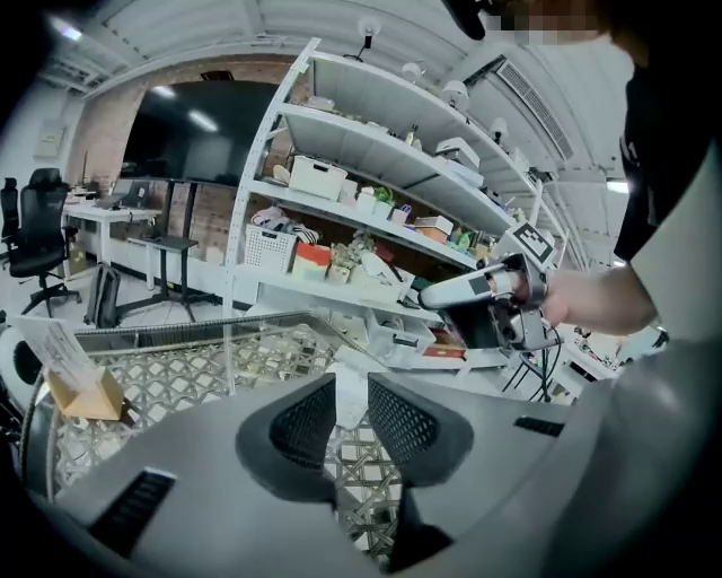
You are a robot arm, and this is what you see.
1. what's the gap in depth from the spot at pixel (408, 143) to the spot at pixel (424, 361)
490 mm
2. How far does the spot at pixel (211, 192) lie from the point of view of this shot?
1066 mm
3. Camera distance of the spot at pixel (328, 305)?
1314 mm
